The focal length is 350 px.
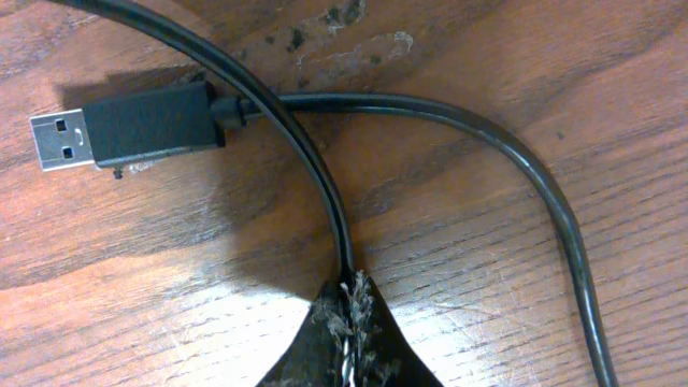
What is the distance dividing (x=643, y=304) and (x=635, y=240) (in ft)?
0.07

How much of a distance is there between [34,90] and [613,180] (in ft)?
0.46

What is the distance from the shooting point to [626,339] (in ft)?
0.33

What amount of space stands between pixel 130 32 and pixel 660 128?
4.90 inches

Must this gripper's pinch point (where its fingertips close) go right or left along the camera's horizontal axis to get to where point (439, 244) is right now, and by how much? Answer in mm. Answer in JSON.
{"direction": "right", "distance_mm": 26}

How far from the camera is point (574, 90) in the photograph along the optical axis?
0.08m

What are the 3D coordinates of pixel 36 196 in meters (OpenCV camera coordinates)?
(-0.079, 0.001, 0.089)

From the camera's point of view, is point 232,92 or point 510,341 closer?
point 232,92

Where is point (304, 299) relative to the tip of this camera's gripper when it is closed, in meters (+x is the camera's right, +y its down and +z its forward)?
(-0.010, -0.005, 0.002)

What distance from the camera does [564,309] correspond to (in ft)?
0.32

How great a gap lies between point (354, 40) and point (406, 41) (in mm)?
12

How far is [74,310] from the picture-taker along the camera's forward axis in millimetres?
99

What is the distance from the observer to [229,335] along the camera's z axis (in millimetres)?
101

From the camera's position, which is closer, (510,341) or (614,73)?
(614,73)

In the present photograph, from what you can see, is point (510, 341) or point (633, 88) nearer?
point (633, 88)

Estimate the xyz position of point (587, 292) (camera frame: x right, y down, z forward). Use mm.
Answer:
(67, 27, 94)

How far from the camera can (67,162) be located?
79mm

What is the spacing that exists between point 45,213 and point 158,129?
0.04 metres

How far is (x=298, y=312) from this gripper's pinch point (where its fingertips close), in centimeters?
1.2

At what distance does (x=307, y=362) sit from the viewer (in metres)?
0.06

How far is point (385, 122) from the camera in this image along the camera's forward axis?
82mm

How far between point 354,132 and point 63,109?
0.07m

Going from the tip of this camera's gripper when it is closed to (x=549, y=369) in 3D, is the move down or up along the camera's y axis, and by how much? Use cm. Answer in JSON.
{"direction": "down", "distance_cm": 1.8}

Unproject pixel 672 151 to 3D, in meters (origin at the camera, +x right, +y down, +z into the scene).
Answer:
(0.080, -0.010, 0.083)

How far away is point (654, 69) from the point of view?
78 mm
